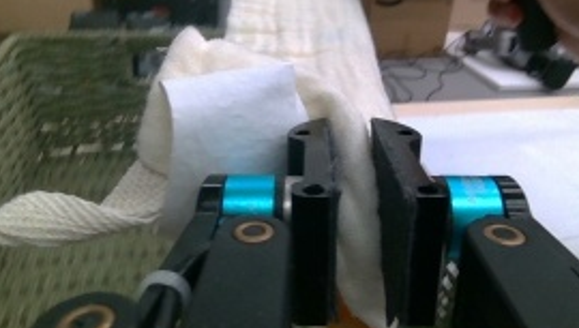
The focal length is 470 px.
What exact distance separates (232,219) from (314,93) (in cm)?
6.4

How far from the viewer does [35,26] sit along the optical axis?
2346mm

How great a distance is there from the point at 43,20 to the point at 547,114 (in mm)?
2433

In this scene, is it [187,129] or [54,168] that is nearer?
[187,129]

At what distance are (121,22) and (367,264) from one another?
191.7 cm

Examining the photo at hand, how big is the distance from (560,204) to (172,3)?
274.7 cm

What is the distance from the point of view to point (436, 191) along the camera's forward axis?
0.080 meters

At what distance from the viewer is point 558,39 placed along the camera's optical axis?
0.904ft

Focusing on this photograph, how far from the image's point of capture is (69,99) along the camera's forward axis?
1.352 feet

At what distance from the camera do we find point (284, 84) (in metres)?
0.126

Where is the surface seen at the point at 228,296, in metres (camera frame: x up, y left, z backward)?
(-0.016, 0.007, -0.058)

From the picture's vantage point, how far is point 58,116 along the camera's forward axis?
1.368 feet

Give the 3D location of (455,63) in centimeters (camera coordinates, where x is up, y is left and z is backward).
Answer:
(59.9, -98.7, -269.8)

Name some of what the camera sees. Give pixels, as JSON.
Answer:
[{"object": "cloth", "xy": [301, 20]}]

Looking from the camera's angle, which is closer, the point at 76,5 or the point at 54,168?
the point at 54,168

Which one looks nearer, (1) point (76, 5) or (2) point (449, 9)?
(1) point (76, 5)

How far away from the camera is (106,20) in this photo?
1.730 m

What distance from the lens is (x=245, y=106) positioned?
0.120m
